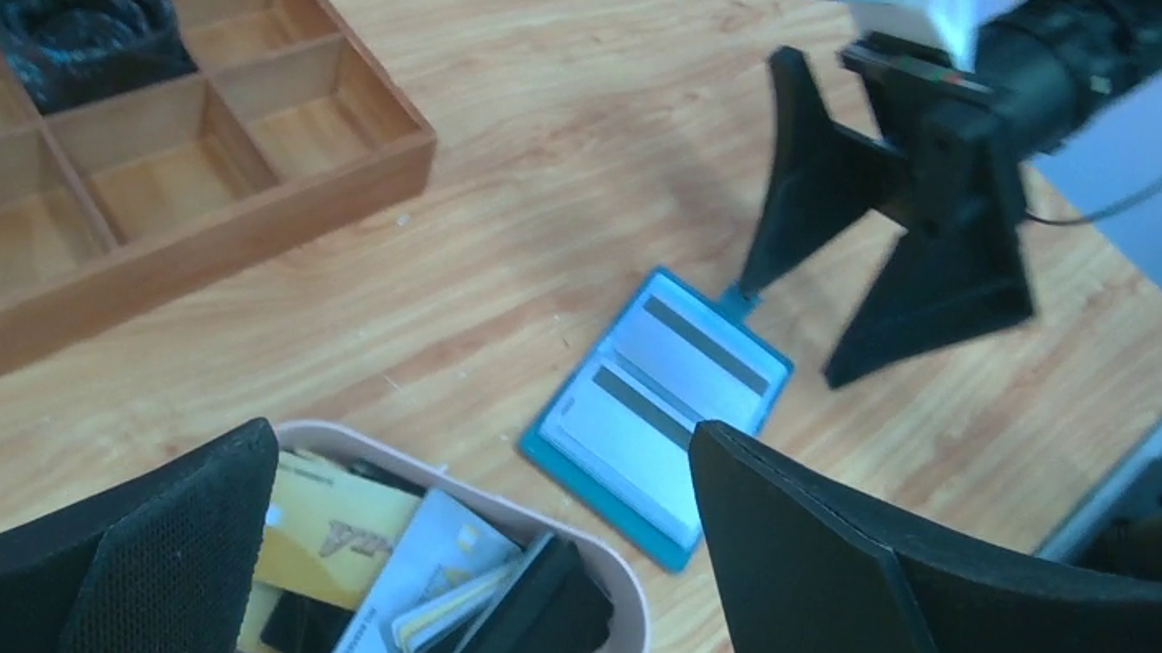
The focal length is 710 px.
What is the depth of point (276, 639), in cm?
27.8
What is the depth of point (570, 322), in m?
0.409
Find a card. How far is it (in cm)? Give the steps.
Pixel: (338, 514)
Edge pixels: (311, 596), (351, 473)
Size in pixels = sqrt((351 - 311)**2 + (596 - 473)**2) = 129 px
Real size ~ 5.3 cm
Depth = focal length * real size / size in pixels = 710 * 5.3 / 129 = 29.2 cm
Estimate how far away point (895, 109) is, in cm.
28.8
